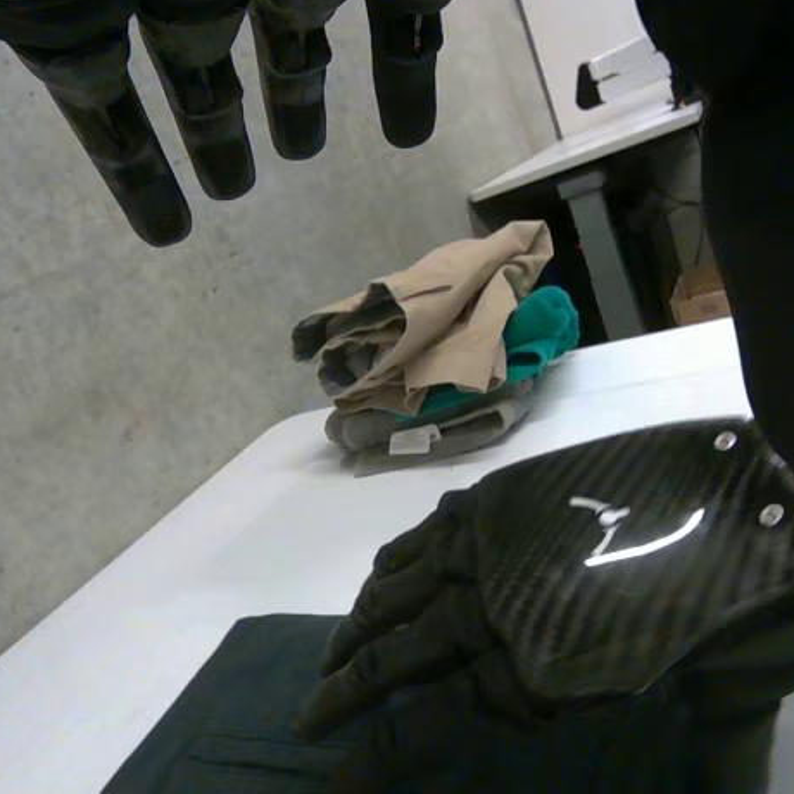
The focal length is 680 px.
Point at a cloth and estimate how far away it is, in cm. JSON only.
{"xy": [420, 328], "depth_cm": 56.7}
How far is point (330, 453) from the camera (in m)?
0.777
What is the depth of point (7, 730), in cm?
49.2
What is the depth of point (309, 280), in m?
1.131
